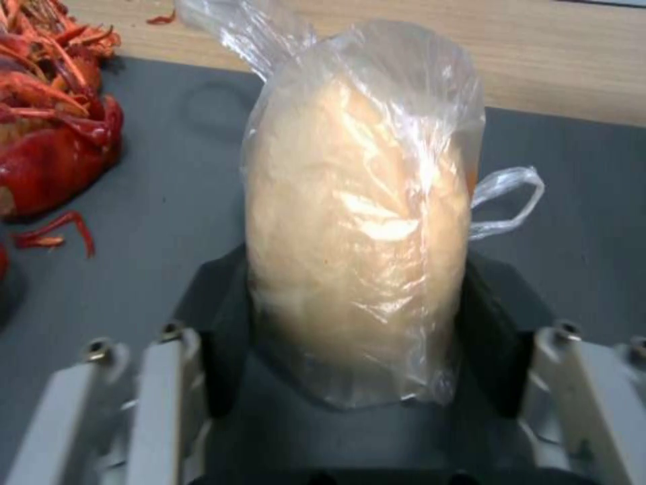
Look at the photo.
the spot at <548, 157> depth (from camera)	159 millimetres
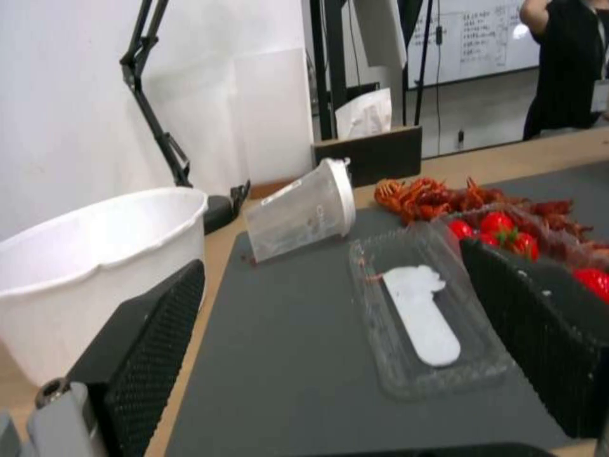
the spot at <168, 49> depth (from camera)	688 millimetres
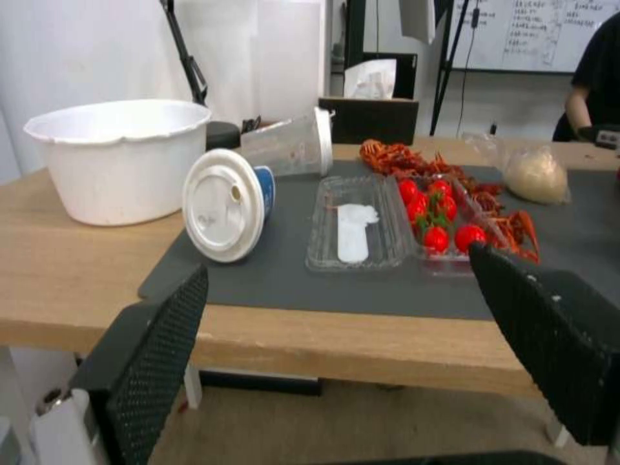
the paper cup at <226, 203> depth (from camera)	322 millimetres
